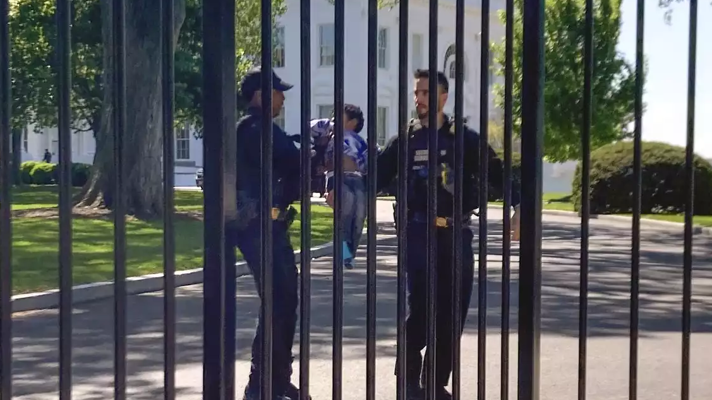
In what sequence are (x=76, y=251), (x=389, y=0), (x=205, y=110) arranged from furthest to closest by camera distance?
(x=389, y=0), (x=76, y=251), (x=205, y=110)

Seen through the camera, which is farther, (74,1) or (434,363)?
(74,1)

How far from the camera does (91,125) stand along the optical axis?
29.5 m

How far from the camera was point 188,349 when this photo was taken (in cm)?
742

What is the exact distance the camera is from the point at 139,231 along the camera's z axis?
16858 mm

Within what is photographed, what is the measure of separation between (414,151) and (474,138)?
340 mm

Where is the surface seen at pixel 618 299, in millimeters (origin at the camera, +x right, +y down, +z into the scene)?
(2898, 1100, 10373)

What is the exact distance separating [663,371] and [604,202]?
20746mm

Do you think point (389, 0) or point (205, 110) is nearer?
point (205, 110)

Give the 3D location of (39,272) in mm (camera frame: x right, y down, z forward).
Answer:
(-3815, 880, 11420)

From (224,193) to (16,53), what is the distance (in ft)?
85.1

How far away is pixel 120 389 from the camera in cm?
296

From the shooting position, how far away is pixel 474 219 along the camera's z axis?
28138 millimetres

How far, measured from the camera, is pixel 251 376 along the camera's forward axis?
546 centimetres

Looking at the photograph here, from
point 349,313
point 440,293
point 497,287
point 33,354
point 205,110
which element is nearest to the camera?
point 205,110

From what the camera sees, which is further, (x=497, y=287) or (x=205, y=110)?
(x=497, y=287)

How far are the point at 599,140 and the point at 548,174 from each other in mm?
17458

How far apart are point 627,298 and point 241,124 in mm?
6486

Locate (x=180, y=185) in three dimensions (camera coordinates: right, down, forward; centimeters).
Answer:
(-719, -58, 3867)

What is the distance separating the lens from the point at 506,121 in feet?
10.6

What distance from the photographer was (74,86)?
92.4ft

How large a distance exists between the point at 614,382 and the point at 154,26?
14.2 metres

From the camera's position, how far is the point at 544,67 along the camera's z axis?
311cm
